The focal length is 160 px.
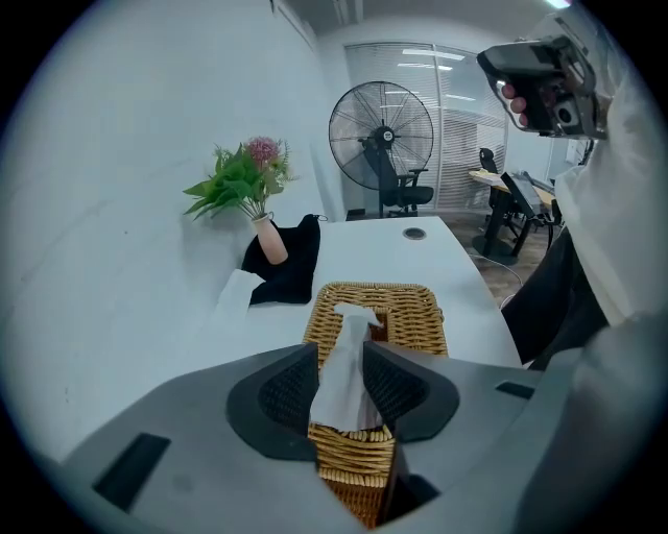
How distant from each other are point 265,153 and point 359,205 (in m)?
2.174

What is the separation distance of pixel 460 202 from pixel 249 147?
269.5 cm

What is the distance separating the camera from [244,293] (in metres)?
0.306

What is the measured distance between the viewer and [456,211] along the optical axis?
6.470 ft

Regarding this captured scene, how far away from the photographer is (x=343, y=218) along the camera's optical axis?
2.040 m

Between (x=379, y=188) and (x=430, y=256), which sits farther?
(x=379, y=188)

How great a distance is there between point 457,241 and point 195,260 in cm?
63.2

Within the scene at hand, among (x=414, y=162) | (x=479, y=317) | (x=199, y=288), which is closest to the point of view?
(x=479, y=317)

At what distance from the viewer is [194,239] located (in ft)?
0.892

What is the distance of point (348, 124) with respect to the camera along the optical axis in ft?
2.702

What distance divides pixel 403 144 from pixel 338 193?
0.958m

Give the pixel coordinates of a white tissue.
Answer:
[342, 371]

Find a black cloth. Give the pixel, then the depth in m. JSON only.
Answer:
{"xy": [290, 269], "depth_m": 0.363}

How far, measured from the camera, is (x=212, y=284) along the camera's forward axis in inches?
12.41

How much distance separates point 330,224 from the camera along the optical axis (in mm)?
530

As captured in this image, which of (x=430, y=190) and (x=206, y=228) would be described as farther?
(x=430, y=190)

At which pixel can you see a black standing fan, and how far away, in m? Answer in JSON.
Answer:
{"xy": [381, 129], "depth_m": 0.850}

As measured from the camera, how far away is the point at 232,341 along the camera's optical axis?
0.244 metres

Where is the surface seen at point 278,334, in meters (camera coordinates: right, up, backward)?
(-0.100, -0.117, -0.249)

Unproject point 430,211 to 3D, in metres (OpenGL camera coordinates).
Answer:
(1.406, 0.825, -2.075)
